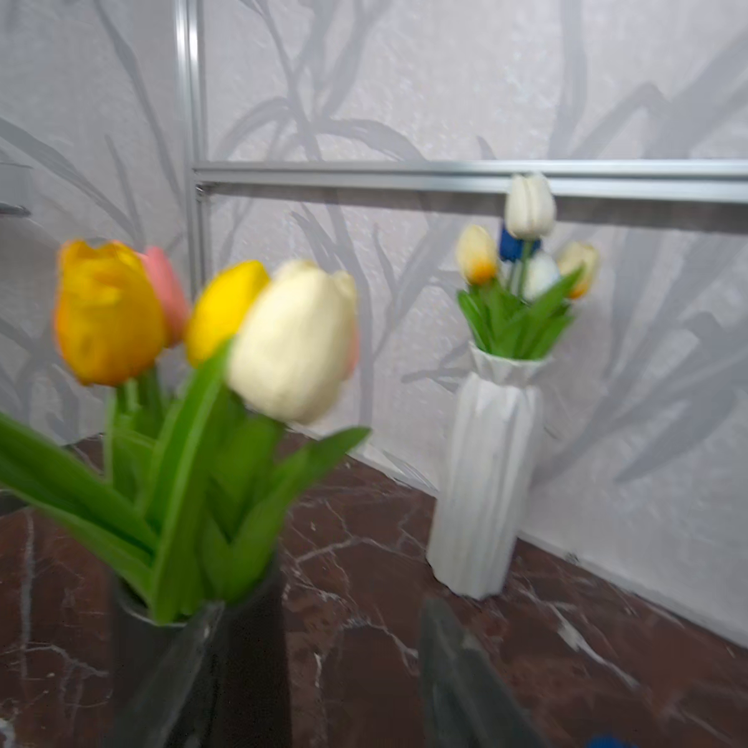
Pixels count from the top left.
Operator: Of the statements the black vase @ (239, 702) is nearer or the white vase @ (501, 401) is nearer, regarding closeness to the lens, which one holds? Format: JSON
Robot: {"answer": "the black vase is nearer"}
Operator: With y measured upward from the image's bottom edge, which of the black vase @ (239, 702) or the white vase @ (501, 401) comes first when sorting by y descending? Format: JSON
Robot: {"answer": "the white vase"}
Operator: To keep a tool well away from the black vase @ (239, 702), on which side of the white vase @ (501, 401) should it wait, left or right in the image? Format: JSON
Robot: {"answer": "right"}
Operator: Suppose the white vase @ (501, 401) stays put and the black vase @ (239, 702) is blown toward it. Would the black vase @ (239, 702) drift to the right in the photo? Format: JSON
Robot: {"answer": "yes"}
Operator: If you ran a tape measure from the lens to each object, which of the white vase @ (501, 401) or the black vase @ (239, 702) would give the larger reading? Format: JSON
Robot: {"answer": "the white vase"}
